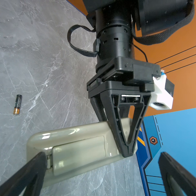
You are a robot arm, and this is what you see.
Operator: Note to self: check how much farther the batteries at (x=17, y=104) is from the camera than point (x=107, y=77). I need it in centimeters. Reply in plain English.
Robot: About 13.5 centimetres further away.
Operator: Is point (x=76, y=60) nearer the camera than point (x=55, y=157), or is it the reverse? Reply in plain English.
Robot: Point (x=55, y=157) is closest.
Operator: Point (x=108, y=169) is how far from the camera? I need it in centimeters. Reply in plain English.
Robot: I'd estimate 45.2 centimetres.
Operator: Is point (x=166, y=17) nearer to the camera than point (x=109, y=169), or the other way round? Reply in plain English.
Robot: Point (x=166, y=17), it seems.
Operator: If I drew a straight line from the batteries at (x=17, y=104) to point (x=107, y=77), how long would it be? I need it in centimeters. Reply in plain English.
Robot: Approximately 24.1 centimetres.
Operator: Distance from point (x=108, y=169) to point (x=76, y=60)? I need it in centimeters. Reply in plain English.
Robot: Roughly 44.1 centimetres.
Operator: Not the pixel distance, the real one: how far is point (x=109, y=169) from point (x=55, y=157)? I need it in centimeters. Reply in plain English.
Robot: ~42.1 centimetres
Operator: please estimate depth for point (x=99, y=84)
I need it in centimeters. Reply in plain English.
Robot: 13.8 centimetres, roughly.
